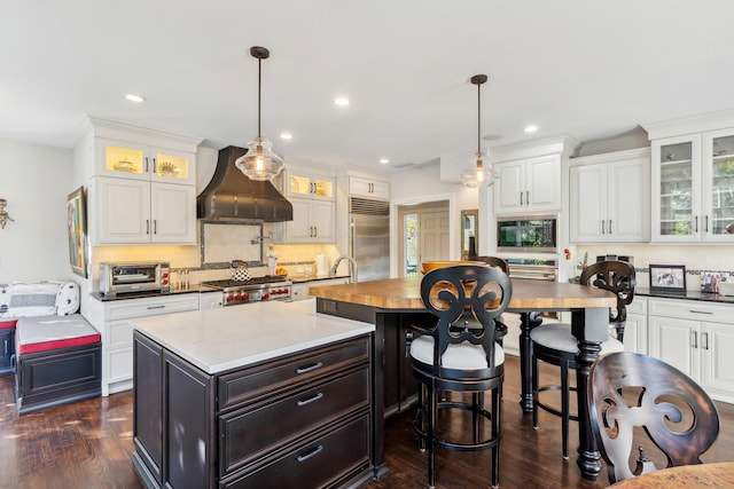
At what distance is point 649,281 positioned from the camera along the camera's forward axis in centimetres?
396

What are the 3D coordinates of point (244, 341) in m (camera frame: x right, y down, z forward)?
(-0.58, 0.46, 1.77)

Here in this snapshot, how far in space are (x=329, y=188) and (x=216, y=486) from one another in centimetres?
462

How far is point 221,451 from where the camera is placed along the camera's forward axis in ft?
4.89

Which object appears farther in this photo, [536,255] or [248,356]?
[536,255]

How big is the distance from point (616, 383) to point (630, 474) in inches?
9.9

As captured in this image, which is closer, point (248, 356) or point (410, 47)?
point (248, 356)

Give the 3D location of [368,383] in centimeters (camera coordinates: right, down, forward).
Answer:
(1, 79, 212)

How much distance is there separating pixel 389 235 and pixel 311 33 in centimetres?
433

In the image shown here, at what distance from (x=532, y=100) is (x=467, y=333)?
2.18 meters

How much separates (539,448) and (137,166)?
441 cm

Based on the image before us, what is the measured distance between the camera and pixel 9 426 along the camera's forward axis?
2.84 metres

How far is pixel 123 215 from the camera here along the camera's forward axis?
145 inches

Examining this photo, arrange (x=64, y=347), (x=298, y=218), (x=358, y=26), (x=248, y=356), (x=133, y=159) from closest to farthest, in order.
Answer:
(x=248, y=356), (x=358, y=26), (x=64, y=347), (x=133, y=159), (x=298, y=218)

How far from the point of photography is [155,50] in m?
2.29

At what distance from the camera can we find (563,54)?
7.66 feet

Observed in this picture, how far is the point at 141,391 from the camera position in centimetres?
218

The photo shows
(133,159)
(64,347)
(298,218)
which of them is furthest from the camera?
(298,218)

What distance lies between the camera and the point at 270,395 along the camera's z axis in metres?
1.64

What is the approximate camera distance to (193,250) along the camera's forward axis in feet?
14.9

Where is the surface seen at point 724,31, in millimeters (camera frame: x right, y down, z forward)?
(2009, -1200, 2090)

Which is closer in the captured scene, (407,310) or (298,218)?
(407,310)

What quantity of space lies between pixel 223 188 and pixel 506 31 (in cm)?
335
